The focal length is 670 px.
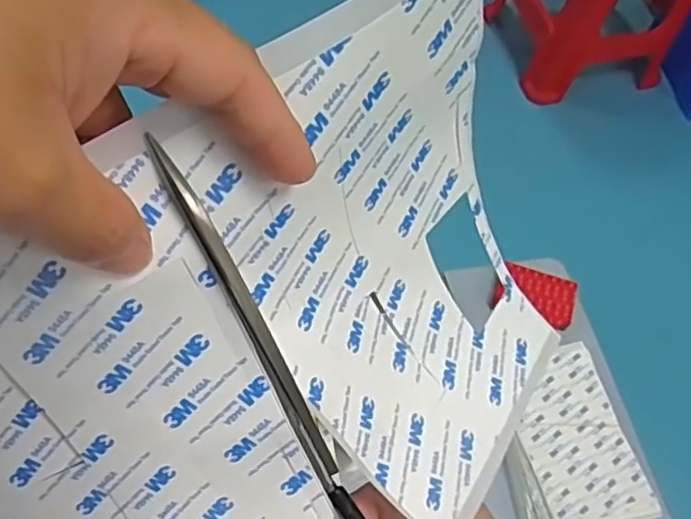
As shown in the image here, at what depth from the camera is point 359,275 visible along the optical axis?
0.271m

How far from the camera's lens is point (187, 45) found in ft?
0.523

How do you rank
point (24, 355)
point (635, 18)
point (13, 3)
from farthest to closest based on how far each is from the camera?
1. point (635, 18)
2. point (24, 355)
3. point (13, 3)

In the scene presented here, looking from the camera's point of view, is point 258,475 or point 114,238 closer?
point 114,238

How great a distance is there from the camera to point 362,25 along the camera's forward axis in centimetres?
20.9

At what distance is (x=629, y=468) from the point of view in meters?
0.882

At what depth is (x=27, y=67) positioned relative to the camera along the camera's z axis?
130 millimetres

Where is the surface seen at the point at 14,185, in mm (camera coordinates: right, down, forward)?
(-68, -15, 132)

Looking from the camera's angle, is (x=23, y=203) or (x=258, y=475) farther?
(x=258, y=475)

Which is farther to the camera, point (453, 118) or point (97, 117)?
point (453, 118)

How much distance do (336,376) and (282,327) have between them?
0.033 m

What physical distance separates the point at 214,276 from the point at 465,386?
5.74 inches

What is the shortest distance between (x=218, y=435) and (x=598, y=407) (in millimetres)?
786

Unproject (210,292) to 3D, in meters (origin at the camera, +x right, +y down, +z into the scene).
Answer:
(-0.044, 0.011, 0.210)

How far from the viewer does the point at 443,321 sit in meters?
0.308

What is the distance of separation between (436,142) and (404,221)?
33mm

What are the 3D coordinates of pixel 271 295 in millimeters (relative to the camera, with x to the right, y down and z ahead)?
(-27, 13, 239)

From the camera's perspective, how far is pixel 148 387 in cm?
22.0

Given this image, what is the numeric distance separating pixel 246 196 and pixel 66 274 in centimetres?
6.1

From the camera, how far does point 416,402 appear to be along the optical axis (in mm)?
289

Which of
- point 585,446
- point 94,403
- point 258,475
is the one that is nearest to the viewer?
point 94,403

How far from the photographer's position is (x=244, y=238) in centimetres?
21.8

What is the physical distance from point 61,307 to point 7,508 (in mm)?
93
